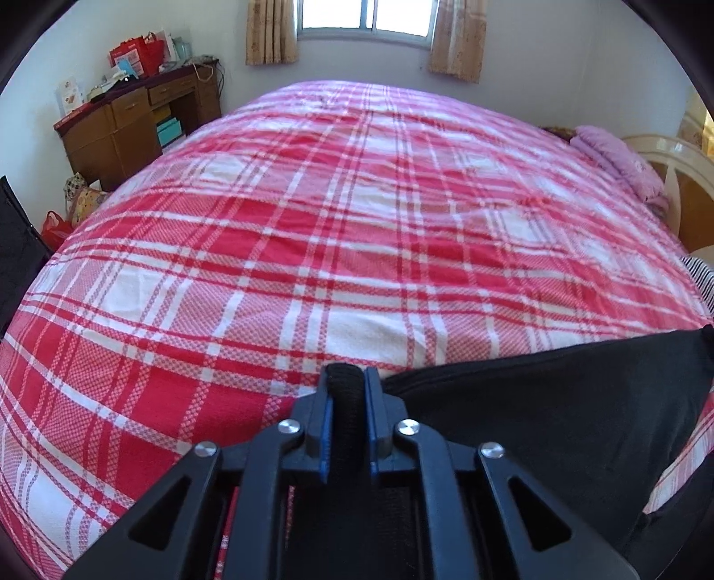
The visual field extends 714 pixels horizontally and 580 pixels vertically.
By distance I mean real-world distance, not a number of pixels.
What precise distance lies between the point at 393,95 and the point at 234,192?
79.9 centimetres

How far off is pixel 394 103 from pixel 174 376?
781 millimetres

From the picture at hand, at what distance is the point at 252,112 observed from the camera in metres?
0.437

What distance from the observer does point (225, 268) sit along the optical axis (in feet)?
0.562

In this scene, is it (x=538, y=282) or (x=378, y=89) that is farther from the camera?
(x=378, y=89)

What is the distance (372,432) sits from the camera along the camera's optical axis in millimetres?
77

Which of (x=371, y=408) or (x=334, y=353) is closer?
(x=371, y=408)

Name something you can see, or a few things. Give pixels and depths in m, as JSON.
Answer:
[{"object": "black fabric pants", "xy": [558, 402], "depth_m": 0.127}]

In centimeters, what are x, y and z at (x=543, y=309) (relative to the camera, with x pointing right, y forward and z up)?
(15.8, 18.2, -0.4)

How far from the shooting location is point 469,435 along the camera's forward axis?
11.5 centimetres

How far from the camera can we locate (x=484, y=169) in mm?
345

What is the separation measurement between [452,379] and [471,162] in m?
0.370

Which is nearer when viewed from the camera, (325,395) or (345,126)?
(325,395)

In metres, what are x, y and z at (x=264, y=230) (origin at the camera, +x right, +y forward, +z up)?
(-0.066, 0.202, 0.058)

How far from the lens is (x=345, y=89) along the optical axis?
0.729 metres

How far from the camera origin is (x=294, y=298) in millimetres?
164

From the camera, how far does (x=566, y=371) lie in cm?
14.0

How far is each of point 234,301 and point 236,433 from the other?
0.259 feet
